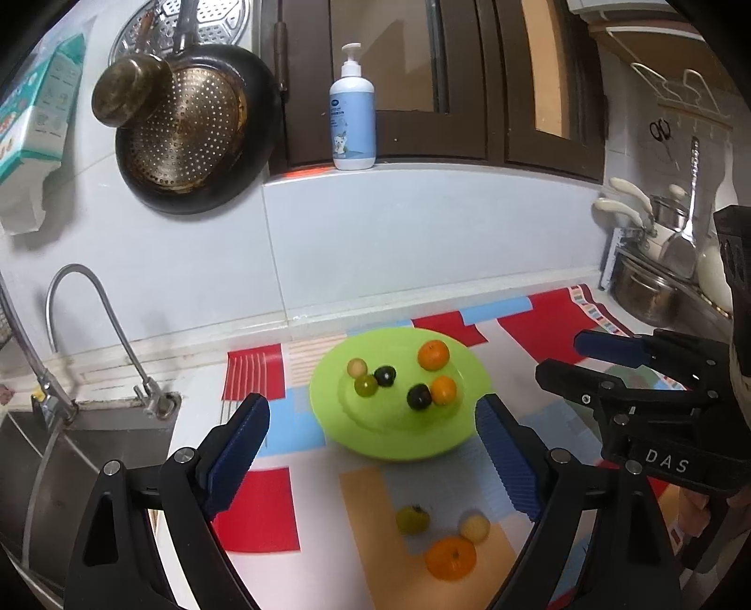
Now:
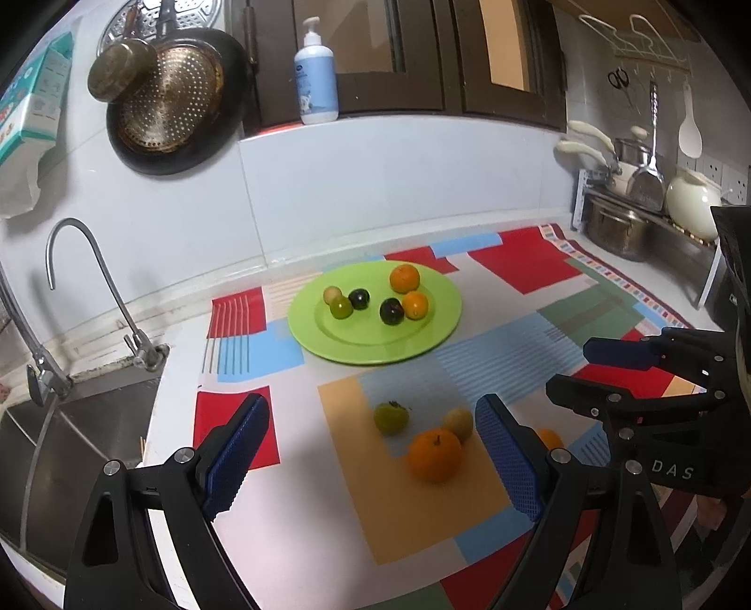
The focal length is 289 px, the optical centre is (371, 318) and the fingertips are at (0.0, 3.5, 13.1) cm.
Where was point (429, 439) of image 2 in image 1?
[448, 550]
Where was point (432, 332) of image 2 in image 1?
[460, 425]
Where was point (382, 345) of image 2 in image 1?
[407, 437]
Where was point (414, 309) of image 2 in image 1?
[442, 397]
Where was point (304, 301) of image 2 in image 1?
[327, 373]
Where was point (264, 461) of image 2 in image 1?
[285, 545]
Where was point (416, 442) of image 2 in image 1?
[435, 548]
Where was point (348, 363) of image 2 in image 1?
[373, 457]
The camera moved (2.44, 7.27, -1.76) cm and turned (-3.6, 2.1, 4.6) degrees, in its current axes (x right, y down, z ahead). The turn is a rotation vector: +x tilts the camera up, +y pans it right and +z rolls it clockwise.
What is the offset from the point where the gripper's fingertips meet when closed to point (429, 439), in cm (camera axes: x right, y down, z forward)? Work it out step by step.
Match in image 1: (448, 550)
Lens distortion: too large to triangulate
Estimated depth ≈ 18.6 cm
Right of the camera ≈ 4.0 cm
Down from the camera ≈ 8.5 cm
From the fingertips = (right, down, depth) - fingertips = (4.0, 8.5, 18.6) - (0.0, 3.5, 13.1) = (4.0, 5.0, 5.5) cm
Is that point where the fingertips would close? no
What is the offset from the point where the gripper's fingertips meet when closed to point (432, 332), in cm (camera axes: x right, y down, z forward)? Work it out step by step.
Match in image 1: (460, 425)
Lens distortion: too large to triangulate
Estimated depth ≈ 31.0 cm
Right of the camera ≈ 6.7 cm
Down from the camera ≈ 1.6 cm
From the fingertips = (right, down, depth) - fingertips = (6.7, 1.6, 31.0) - (0.0, 3.5, 13.1) = (6.7, -1.9, 17.9) cm
Is that point where the fingertips would close? no
